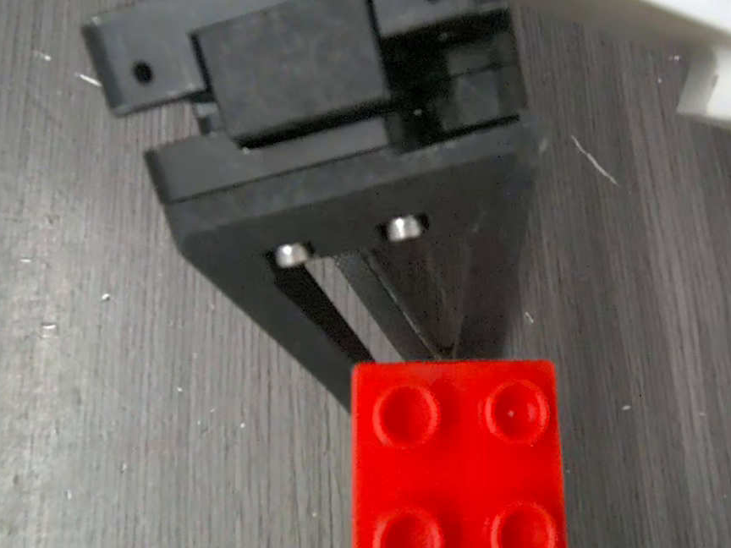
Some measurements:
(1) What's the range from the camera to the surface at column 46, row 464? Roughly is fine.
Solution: about 0.18 meters
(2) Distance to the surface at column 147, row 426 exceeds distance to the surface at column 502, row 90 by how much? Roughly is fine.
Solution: about 0.08 meters
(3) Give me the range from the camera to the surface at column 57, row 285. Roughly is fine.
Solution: about 0.19 meters
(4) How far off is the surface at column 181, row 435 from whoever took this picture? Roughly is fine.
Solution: about 0.18 meters
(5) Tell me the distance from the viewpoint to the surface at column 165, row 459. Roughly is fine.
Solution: about 0.18 meters
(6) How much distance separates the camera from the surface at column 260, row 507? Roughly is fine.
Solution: about 0.17 meters
